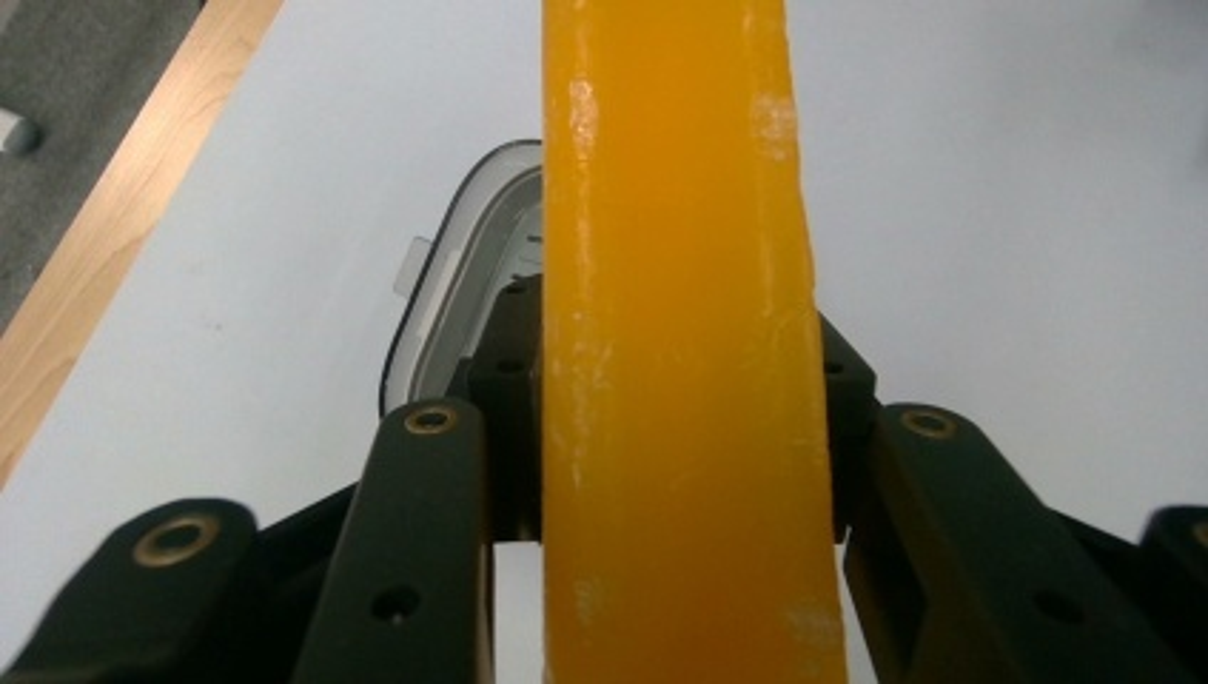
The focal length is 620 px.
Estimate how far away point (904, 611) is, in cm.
6.8
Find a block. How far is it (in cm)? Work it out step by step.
Pixel: (682, 357)
Opposite edges: (542, 342), (821, 342)
Apparent span = 821 - 542 = 279 px
Physical span ≈ 3.4 cm
Depth = focal length × physical span / apparent span = 620 × 3.4 / 279 = 7.6 cm
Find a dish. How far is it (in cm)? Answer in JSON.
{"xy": [428, 286], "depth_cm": 20.4}
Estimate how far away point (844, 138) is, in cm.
25.8
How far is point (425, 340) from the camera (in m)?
0.221
